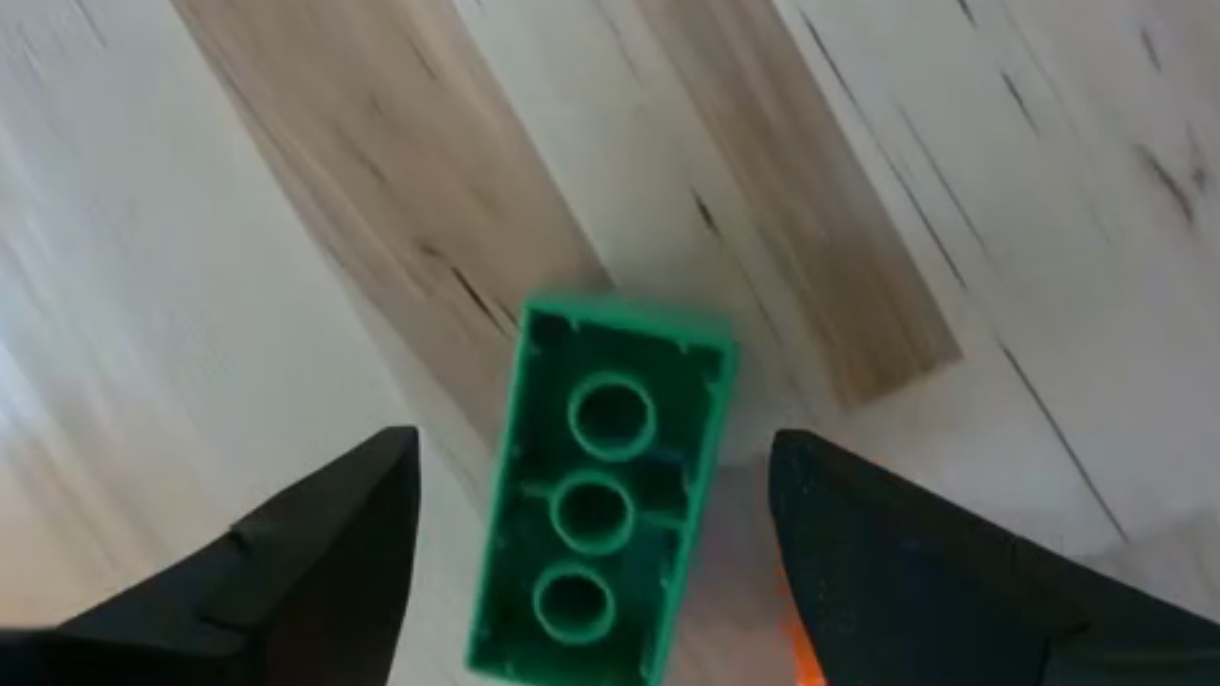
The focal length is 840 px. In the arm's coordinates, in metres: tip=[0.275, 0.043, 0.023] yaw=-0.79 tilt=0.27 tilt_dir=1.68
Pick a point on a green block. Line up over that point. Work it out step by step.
Green block: at (592, 507)
Going straight down, the gripper lands at: (623, 441)
Gap right in the image ≈ -0.006 m
Gap up in the image ≈ -0.013 m
Image right, in the arm's axes = (cos(yaw), sin(yaw)) = (cos(-0.79), sin(-0.79)) = (0.704, -0.710)
Image up, in the arm's axes = (-sin(yaw), cos(yaw)) = (0.710, 0.704)
Move = gap right * image right + gap up * image up = -0.006 * (0.704, -0.710) + (-0.013) * (0.710, 0.704) = (-0.013, -0.005) m
Goal = tip + move = (0.275, 0.043) + (-0.013, -0.005) = (0.262, 0.038) m
Distance to move = sqrt((-0.013)^2 + (-0.005)^2) = 0.014 m
Lined up before the move (within 0.02 m)? 0.014 < 0.02, so yes
